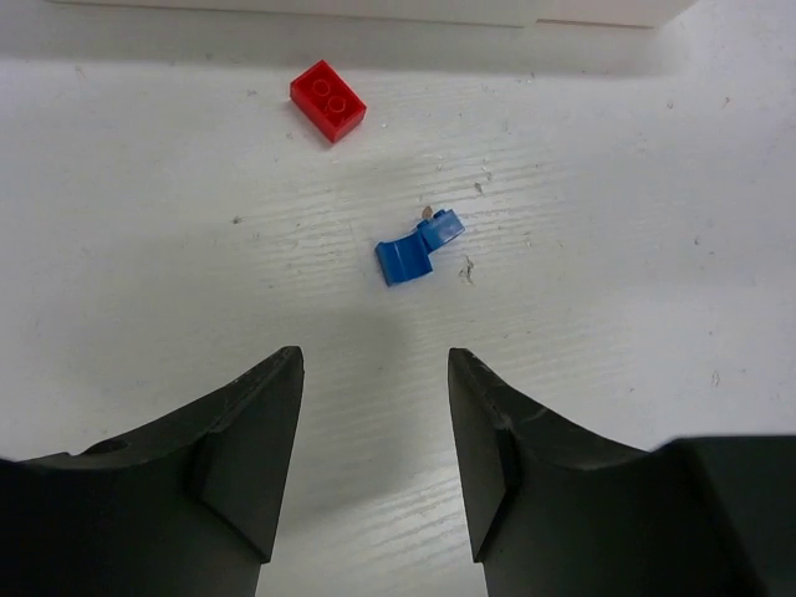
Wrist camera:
Q1. Given the gripper's current pointing direction, how far ahead of the fingertips is the red brick? Use centimetres. Just the number.
A1. 8.9

Q2. Is the red brick to the gripper's left or to its right?
A2. left

